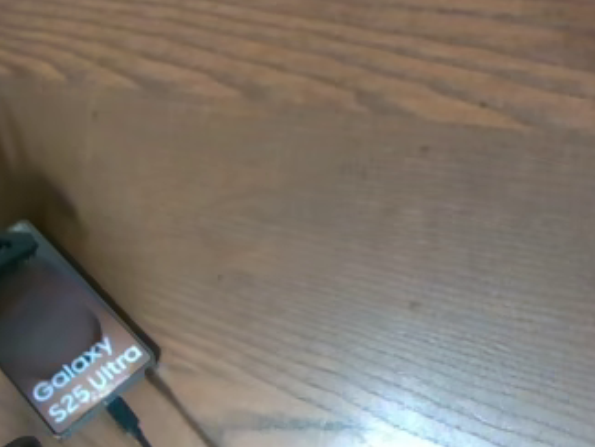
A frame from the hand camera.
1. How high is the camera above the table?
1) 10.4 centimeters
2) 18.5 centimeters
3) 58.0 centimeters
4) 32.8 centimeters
4
